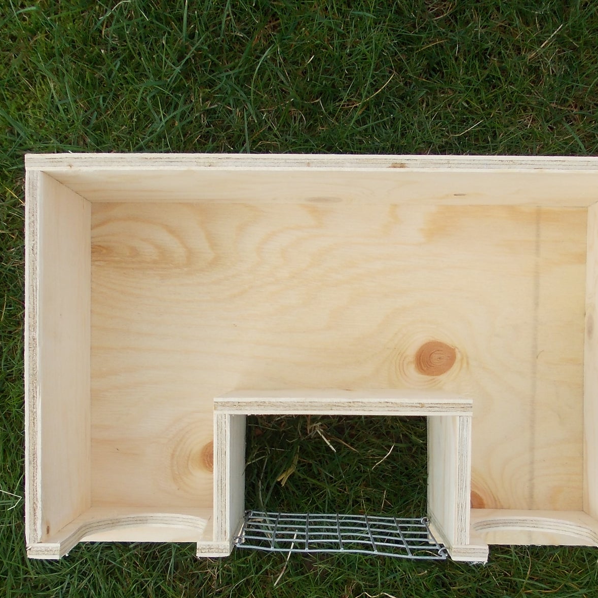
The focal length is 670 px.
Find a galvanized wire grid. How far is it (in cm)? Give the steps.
Pixel: (340, 534)
Endpoints: (241, 530), (442, 544)
Size in pixels = √((442 - 241)² + (544 - 530)²) = 201 px
Physical size ≈ 17.3 cm
Depth = focal length × physical size / size in pixels = 670 × 17.3 / 201 = 57.7 cm
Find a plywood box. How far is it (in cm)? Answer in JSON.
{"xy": [346, 331], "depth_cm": 50.3}
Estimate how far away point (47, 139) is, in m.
0.60
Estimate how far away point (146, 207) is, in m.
0.49
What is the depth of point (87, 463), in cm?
49.5
